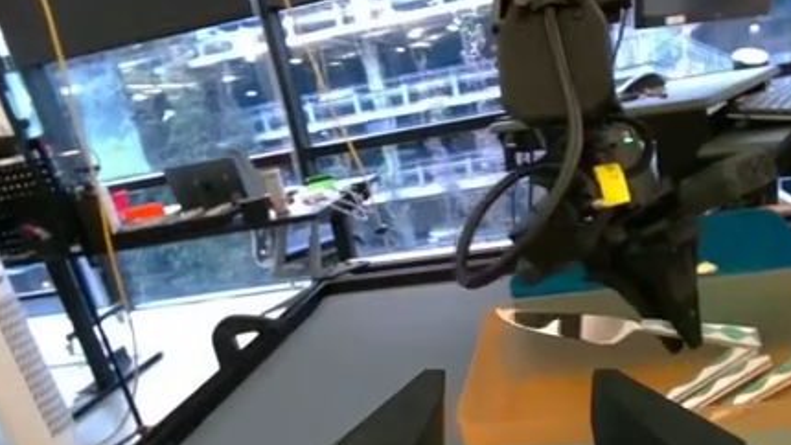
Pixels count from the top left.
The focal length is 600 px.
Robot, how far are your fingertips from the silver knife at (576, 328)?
0.364 metres
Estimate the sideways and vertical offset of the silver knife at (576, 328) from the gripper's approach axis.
right by 0.078 metres, then down by 0.132 metres
